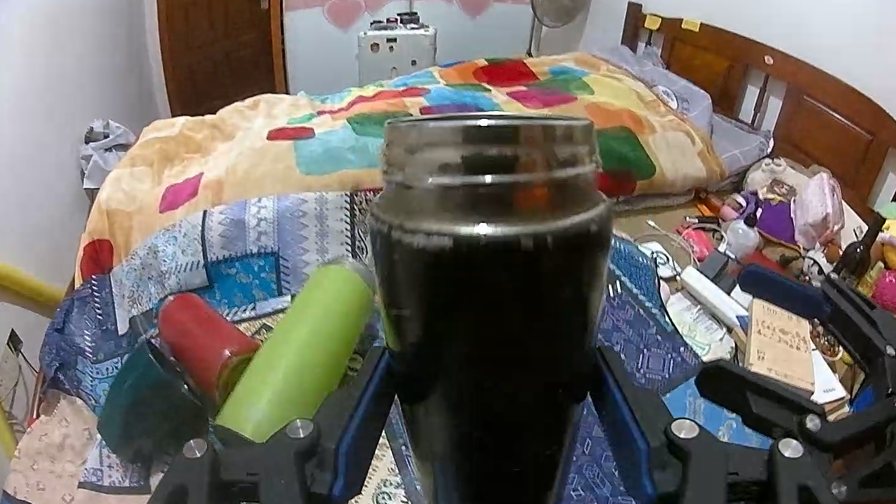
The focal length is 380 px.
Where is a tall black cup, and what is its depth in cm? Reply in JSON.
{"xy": [491, 217], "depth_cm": 7.0}
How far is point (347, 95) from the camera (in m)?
0.98
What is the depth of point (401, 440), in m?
0.24
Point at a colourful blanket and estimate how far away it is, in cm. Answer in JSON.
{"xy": [266, 144], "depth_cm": 54.9}
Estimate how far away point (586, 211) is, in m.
0.08
